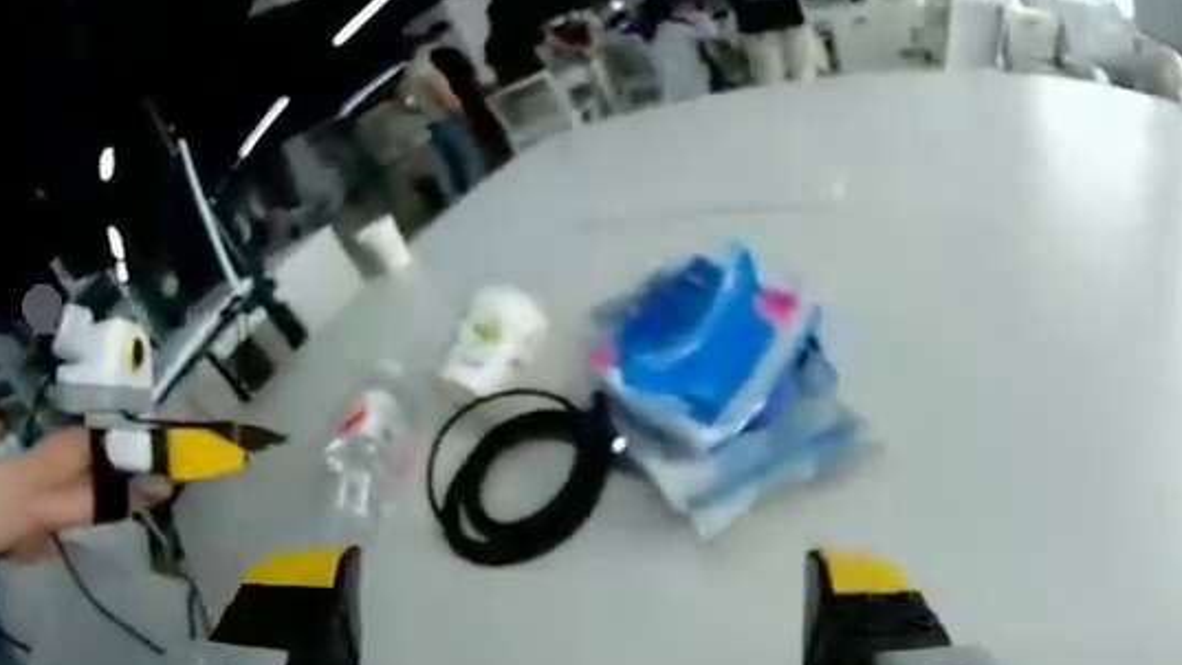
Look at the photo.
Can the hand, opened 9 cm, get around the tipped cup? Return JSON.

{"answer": true}

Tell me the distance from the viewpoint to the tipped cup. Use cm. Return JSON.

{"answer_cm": 32.1}

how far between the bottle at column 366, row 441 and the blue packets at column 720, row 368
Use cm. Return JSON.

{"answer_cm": 23.4}

